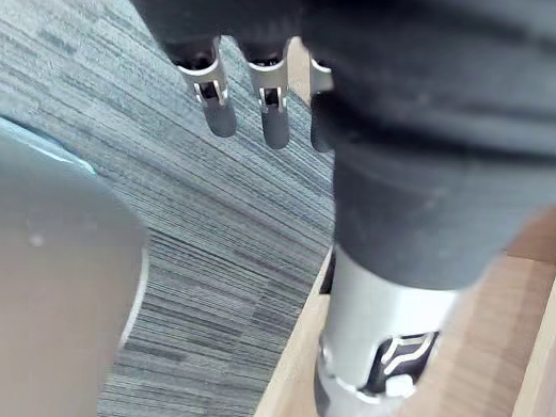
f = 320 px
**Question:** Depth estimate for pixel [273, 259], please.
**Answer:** 672 mm

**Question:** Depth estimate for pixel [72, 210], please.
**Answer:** 114 mm

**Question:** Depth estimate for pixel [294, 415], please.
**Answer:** 670 mm

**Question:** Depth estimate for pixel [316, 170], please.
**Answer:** 700 mm

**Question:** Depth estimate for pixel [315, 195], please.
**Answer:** 706 mm

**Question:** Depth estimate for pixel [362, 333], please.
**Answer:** 62 mm

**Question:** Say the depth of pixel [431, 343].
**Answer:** 61 mm

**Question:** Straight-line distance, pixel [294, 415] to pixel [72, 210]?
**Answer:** 706 mm

